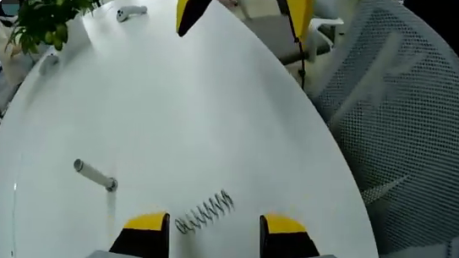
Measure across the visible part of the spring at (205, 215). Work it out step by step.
True size ≈ 2.1 cm
Opposite edges: (198, 204), (211, 224)
Size in the image = √((211 - 198)² + (224 - 204)²) = 24 px
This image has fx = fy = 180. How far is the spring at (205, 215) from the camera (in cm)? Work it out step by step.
Depth = focal length · true size / size in the image = 180 · 2.1 / 24 = 15.8 cm
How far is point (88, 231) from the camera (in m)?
0.140
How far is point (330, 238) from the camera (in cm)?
11.7
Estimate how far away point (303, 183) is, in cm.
14.9
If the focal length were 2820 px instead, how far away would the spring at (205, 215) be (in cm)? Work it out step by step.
Depth = focal length · true size / size in the image = 2820 · 2.1 / 24 = 246.8 cm
